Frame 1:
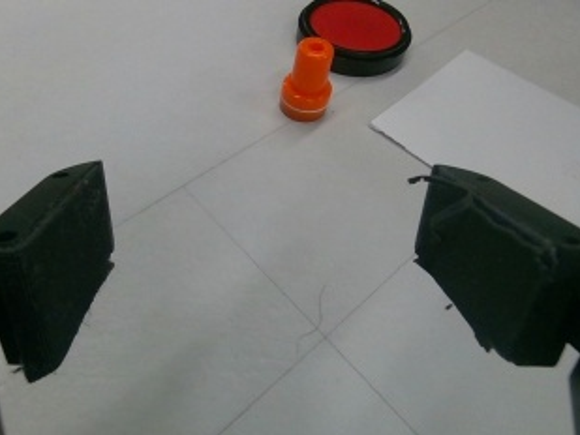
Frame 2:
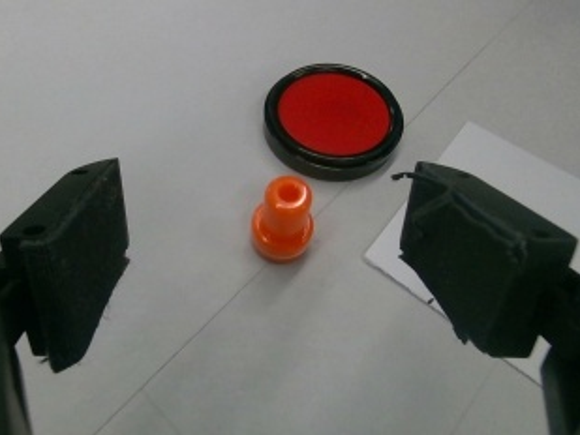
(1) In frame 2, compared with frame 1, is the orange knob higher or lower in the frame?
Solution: lower
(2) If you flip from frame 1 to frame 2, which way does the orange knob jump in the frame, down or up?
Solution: down
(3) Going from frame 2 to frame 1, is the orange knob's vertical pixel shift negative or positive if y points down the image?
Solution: negative
